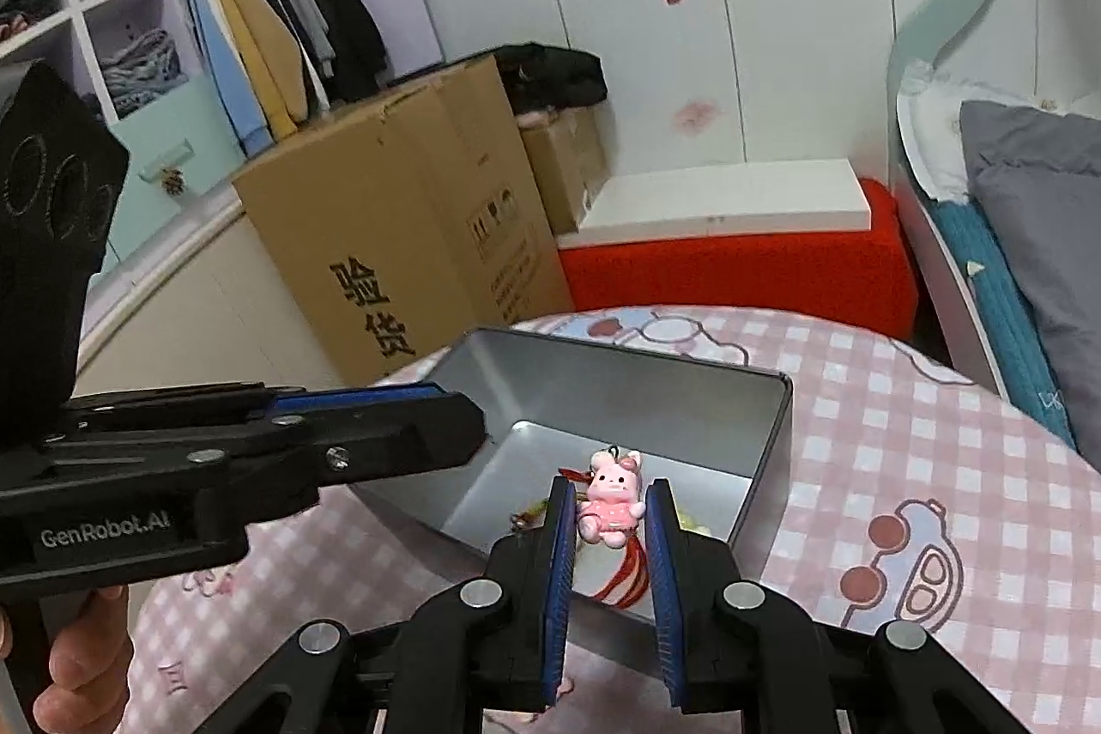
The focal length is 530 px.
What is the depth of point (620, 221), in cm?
112.2
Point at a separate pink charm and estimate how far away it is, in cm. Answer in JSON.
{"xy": [610, 510], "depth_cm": 11.8}
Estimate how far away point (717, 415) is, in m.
0.195
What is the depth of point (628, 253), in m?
1.095
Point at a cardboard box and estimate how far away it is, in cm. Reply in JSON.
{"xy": [401, 220], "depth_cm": 73.2}
